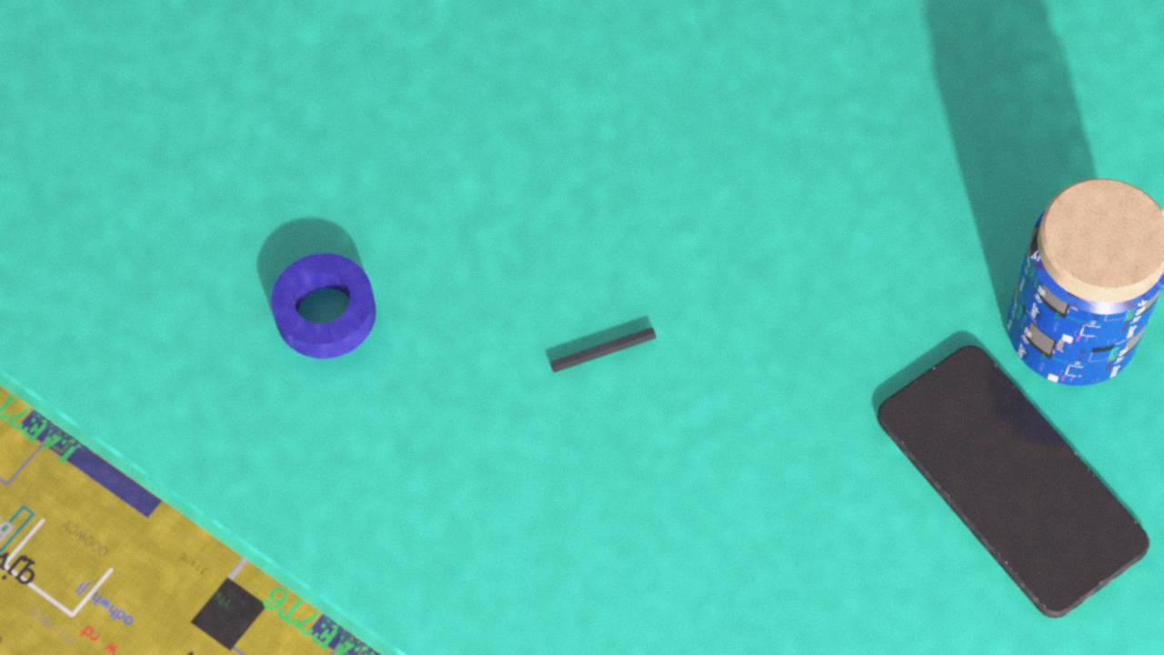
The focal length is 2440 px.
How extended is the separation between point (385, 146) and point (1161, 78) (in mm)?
462

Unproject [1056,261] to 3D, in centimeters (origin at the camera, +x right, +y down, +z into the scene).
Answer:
(24.6, -3.4, 126.4)

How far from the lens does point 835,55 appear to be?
1.458 meters

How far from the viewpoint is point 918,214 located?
141.0 centimetres

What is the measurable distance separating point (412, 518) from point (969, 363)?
0.321 meters

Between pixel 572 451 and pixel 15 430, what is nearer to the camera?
pixel 572 451

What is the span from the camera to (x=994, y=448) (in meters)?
1.335

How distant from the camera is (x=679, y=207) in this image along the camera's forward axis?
55.70 inches

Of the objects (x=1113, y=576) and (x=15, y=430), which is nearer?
(x=1113, y=576)

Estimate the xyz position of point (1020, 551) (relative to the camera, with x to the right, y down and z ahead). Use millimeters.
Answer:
(236, 120, 1308)

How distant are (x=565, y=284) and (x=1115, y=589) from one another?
1.149ft

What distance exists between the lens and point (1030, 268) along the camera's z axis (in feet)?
4.239

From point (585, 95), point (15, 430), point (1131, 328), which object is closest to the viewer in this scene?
point (1131, 328)

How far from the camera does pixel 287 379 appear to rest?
1.371 metres

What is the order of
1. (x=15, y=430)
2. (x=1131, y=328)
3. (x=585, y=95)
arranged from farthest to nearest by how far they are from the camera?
(x=15, y=430)
(x=585, y=95)
(x=1131, y=328)

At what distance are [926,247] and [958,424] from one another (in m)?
0.115

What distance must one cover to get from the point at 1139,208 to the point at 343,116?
47.1 centimetres

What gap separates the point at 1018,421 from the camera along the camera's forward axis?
4.402ft

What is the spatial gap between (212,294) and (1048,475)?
18.97 inches

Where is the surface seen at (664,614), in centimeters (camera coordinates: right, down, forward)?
(4.4, 15.4, 130.6)

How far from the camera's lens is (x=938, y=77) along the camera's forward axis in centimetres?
145.0

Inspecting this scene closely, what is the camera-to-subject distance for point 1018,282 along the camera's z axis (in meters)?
1.329
